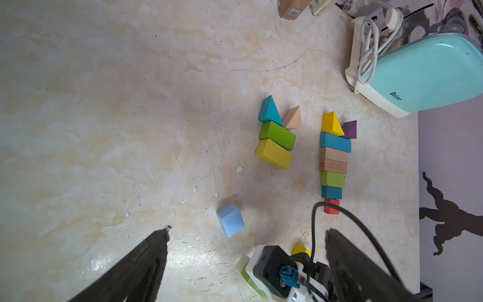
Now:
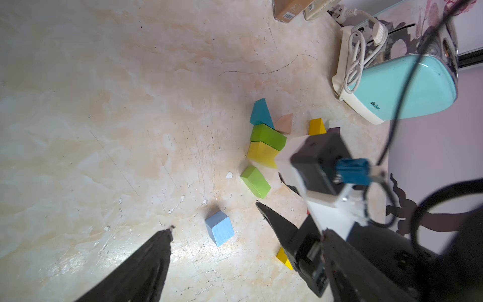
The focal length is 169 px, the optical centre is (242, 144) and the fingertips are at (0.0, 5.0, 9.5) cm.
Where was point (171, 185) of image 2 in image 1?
[184, 177]
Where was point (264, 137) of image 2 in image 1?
[272, 135]
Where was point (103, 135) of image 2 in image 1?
[124, 131]
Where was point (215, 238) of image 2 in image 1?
[226, 231]
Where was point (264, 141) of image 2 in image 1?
[272, 138]
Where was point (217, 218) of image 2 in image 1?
[228, 211]
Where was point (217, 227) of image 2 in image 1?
[228, 220]
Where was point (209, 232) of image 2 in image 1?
[221, 225]
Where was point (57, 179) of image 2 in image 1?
[86, 169]
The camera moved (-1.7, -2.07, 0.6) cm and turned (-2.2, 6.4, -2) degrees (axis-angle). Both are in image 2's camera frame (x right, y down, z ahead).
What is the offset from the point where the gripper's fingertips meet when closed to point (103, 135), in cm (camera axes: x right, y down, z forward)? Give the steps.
Match in image 1: (124, 131)
Lens distortion: small
With the camera's turn undone = (124, 131) rotated by (2.2, -6.4, 2) degrees = (93, 118)
Parallax in y = 118 - 135 = -17 px
Pixels from centre = 118 - 144 = -26 px
Depth = (focal length × move down - pixels from centre × move ahead) / parallax = (169 × (-2.07) - (-26) × 0.6) / (-17) = (-349.83 - (-15.6)) / (-17) = -334.23 / (-17) = 19.7 cm
Right of the camera = (x - centre x) × depth / focal length = (103 - 242) × 19.7 / 169 = -16.2 cm
Down from the camera = (y - centre y) × depth / focal length = (135 - 144) × 19.7 / 169 = -1.0 cm
From the fingertips = (right, down, depth) - fingertips = (-16.2, -1.0, 19.7) - (0.0, 5.0, 9.5) = (-16.2, -6.0, 10.2) cm
Would the fingertips close on that exact spot? no
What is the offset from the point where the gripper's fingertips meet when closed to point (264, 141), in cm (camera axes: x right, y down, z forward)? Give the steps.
Match in image 1: (272, 138)
Lens distortion: small, but non-square pixels can throw off triangulation
Depth ≈ 29.1 cm
Right of the camera = (x - centre x) × depth / focal length = (264 - 242) × 29.1 / 169 = 3.8 cm
Down from the camera = (y - centre y) × depth / focal length = (141 - 144) × 29.1 / 169 = -0.5 cm
From the fingertips = (right, down, depth) - fingertips = (3.8, -0.5, 29.1) - (0.0, 5.0, 9.5) = (3.8, -5.5, 19.6) cm
Would the fingertips close on that exact spot? no
